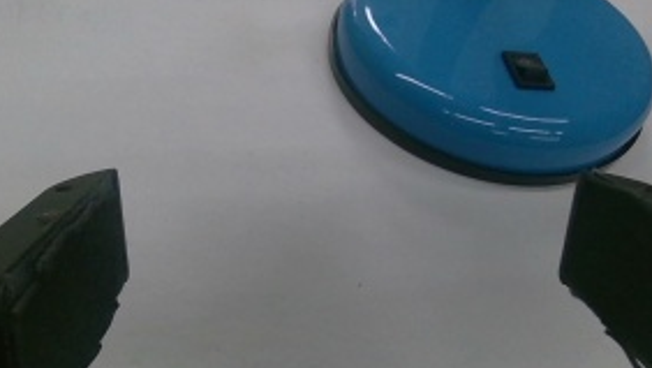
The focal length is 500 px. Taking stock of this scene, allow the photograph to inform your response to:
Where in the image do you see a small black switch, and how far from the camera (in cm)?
[528, 70], 20.1 cm

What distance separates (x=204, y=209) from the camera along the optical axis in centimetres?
17.4

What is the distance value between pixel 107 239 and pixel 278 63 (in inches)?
6.15

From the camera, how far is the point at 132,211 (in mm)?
169

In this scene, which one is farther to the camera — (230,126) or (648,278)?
(230,126)

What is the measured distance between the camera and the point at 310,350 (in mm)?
149

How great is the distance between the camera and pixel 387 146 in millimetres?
204

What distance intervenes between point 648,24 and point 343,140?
20.0 cm

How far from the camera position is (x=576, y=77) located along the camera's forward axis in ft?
0.678

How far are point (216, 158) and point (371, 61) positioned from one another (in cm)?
7.3

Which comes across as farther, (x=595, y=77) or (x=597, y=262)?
(x=595, y=77)

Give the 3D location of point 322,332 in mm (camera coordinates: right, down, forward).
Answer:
(-1, 45, 153)

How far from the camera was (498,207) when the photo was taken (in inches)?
7.59

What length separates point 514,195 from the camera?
198 mm

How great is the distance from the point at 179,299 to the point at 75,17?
15.4 centimetres

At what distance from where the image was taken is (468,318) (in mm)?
163

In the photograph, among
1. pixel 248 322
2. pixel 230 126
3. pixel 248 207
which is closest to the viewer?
pixel 248 322

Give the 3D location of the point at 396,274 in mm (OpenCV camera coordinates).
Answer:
(23, 30, 169)
